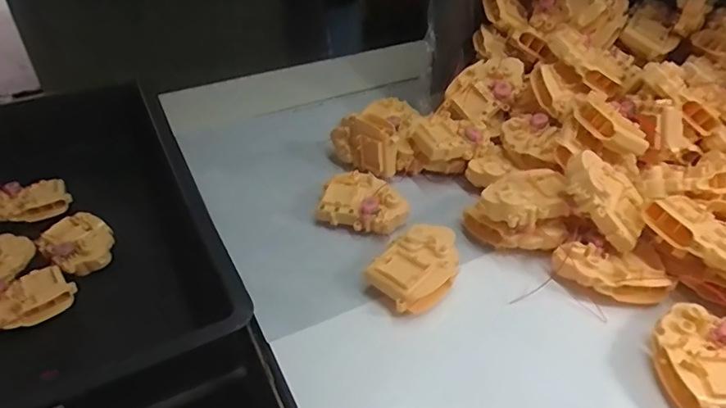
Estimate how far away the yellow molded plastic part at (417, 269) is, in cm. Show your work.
Endpoints: (389, 297), (454, 233)
Physical size ≈ 8.8 cm
Size in pixels = √((454 - 389)² + (297 - 233)²) = 91 px
Focal length ≈ 520 px
Depth = focal length × physical size / size in pixels = 520 × 8.8 / 91 = 50.3 cm
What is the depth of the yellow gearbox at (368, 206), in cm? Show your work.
Endpoints: (322, 192), (409, 213)
Physical size ≈ 9.8 cm
Size in pixels = √((409 - 322)² + (213 - 192)²) = 89 px
Depth = focal length × physical size / size in pixels = 520 × 9.8 / 89 = 57.3 cm
